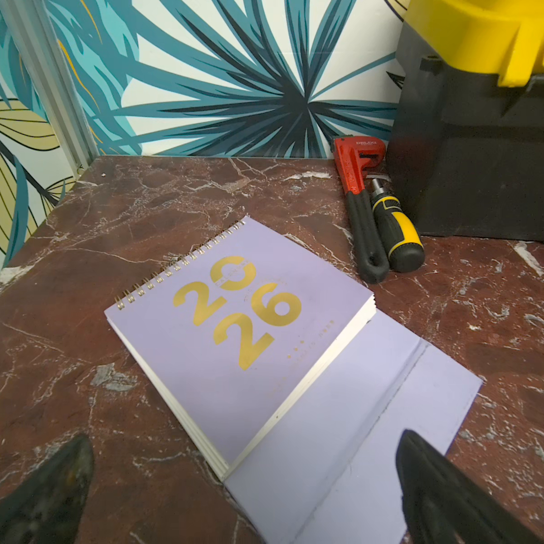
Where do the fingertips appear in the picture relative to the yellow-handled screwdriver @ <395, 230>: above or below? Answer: Below.
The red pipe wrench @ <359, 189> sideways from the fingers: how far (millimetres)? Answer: Right: 120 millimetres.
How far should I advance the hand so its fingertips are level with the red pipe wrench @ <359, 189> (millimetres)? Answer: 255 millimetres.
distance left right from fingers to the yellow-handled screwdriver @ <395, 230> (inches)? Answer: Right: 5.0 inches.
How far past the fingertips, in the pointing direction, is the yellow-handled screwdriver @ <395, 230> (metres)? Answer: 0.180 metres.
